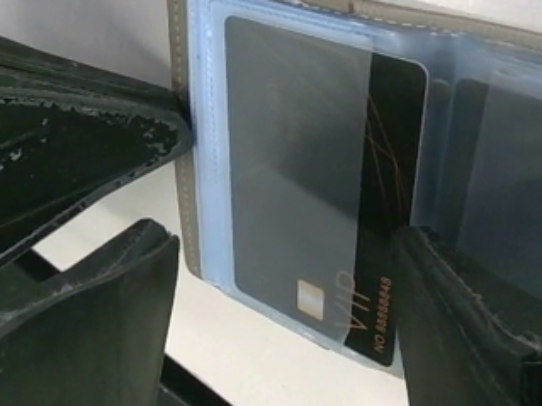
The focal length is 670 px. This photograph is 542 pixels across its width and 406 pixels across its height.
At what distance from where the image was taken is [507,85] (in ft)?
0.41

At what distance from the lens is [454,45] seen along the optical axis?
0.429 feet

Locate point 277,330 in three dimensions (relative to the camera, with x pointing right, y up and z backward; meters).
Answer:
(0.002, -0.040, -0.215)

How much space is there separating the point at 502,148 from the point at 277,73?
54mm

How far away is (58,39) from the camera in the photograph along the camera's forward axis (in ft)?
0.70

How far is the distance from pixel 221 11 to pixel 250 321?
10.7 cm

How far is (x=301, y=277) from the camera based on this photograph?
0.18m

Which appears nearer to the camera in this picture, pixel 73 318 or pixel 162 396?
pixel 73 318

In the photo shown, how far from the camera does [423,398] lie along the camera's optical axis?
0.12 metres

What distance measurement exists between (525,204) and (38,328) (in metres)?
0.10

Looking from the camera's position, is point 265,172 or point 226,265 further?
point 226,265

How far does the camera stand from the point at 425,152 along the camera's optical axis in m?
0.14

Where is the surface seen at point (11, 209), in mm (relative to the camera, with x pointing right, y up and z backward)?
(-67, -2, -175)

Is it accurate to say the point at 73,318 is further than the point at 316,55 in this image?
No

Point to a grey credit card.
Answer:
[298, 141]

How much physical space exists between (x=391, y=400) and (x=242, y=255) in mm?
61

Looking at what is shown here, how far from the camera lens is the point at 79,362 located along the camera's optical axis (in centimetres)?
8.5

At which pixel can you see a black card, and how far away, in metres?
[391,192], 0.151 metres

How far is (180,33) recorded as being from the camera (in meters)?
0.17
